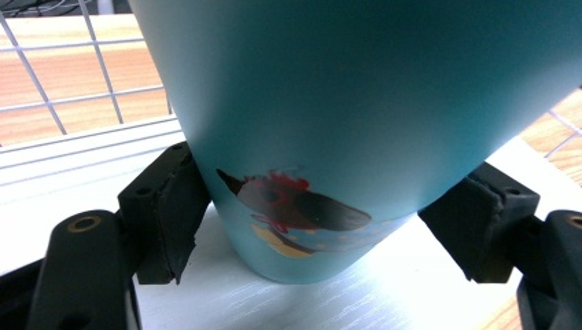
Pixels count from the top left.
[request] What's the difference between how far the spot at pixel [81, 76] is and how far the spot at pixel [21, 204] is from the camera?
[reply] 7.1cm
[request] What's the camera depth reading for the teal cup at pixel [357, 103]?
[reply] 4.0cm
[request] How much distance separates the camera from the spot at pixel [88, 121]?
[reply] 16.8cm
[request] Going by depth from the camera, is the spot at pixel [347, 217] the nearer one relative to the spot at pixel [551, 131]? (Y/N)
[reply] Y
